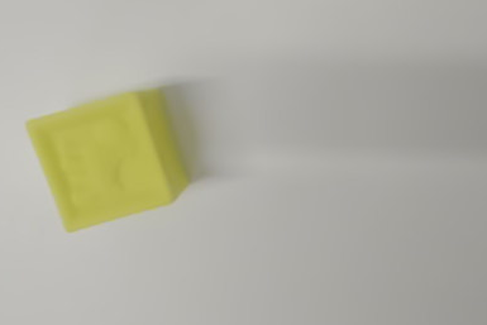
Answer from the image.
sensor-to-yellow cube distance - 30.0 cm.
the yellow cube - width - 6.4 cm.
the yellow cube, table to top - 5.3 cm.
